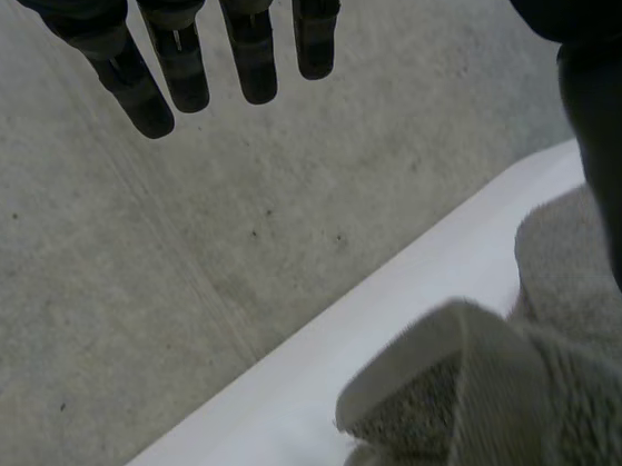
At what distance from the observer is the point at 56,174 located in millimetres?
544

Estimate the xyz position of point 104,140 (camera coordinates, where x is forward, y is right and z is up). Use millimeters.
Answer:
(572, -265, 118)

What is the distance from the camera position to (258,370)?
0.571 metres

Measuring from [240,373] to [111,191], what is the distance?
29.1cm

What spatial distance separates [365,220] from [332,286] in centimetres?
12.3

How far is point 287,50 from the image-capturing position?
0.697 metres

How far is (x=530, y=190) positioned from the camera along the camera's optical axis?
2.176 ft

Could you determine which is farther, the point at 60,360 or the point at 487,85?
the point at 487,85

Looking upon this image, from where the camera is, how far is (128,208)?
1.871ft

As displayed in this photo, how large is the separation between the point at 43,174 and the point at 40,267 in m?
0.113

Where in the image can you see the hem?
(461,343)

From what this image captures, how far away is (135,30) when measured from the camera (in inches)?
23.91

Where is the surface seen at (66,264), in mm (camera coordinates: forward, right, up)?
(532, -293, -38)

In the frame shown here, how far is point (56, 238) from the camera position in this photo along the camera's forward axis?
533mm

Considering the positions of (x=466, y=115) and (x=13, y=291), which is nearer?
(x=13, y=291)

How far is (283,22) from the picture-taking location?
70.1cm

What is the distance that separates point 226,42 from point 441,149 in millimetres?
408

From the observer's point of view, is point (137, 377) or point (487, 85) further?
point (487, 85)
